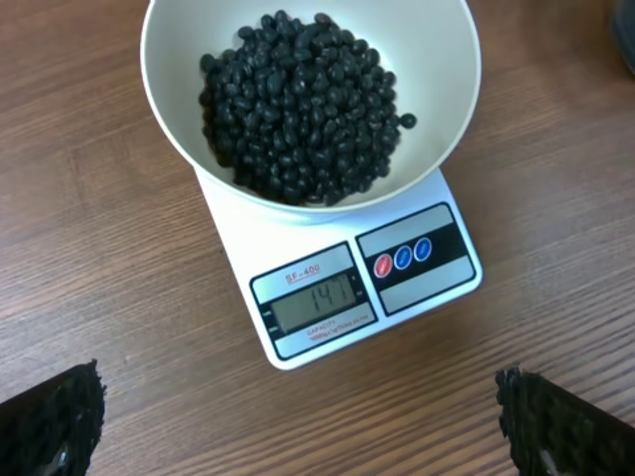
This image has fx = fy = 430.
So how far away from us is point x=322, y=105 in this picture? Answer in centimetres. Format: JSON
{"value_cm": 25}
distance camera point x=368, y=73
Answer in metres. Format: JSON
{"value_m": 0.28}
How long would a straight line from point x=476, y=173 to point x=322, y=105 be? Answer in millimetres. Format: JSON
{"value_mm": 136}
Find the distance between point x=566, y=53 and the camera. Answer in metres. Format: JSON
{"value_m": 0.34}
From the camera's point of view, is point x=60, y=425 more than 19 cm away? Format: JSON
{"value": false}
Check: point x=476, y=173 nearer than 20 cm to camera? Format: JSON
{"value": false}
